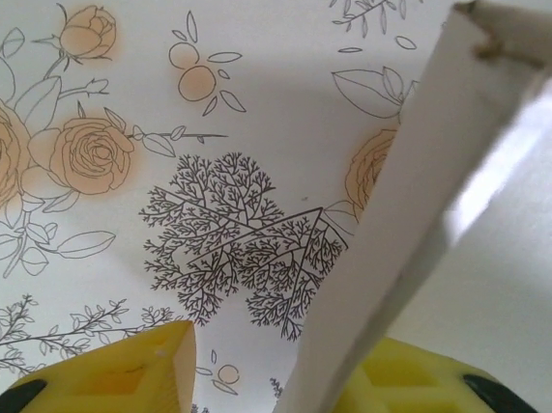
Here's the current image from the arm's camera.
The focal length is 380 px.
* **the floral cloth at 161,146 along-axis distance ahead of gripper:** 5.3 centimeters
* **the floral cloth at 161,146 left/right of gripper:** left
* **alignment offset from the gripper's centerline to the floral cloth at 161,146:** left: 3.0 centimeters, up: 3.3 centimeters
